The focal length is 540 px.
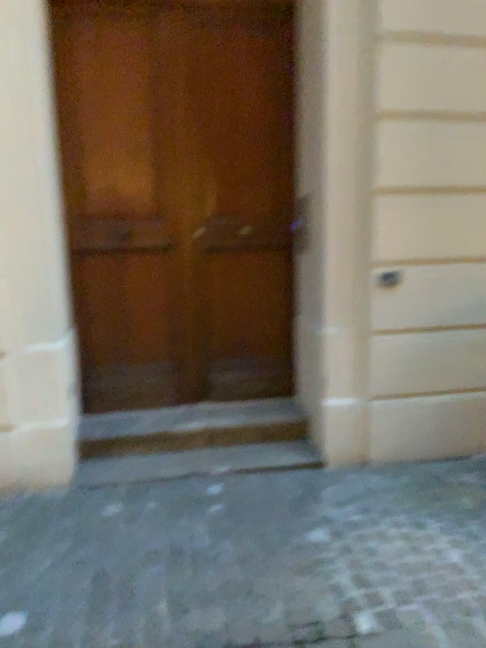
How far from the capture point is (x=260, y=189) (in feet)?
11.0

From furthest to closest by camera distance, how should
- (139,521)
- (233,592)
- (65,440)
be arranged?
(65,440) > (139,521) > (233,592)

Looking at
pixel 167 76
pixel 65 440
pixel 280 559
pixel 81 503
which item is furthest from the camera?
pixel 167 76

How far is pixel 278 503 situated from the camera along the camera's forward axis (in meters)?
2.63

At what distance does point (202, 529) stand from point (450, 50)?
2.65m

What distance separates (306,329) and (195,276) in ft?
2.49

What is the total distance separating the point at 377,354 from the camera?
303 cm

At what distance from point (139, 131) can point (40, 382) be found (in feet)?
5.04

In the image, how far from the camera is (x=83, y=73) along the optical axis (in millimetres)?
3064

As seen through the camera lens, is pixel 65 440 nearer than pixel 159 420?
Yes

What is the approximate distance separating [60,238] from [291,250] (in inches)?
55.9

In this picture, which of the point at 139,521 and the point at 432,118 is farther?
the point at 432,118

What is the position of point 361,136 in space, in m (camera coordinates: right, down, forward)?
(0.63, -0.95, 2.85)

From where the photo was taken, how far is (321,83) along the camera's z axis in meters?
2.83

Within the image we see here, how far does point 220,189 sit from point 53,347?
1369 mm

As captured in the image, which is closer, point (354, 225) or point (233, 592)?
point (233, 592)

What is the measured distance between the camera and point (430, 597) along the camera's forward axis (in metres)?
2.00

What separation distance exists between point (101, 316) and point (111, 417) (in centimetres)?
61

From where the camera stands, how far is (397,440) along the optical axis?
10.2ft

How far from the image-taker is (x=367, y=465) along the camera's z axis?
10.1 feet

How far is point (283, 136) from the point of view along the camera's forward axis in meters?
3.34

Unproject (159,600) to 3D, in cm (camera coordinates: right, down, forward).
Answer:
(-30, 102, 196)

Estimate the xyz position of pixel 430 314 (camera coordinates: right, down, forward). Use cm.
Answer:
(105, -2, 303)
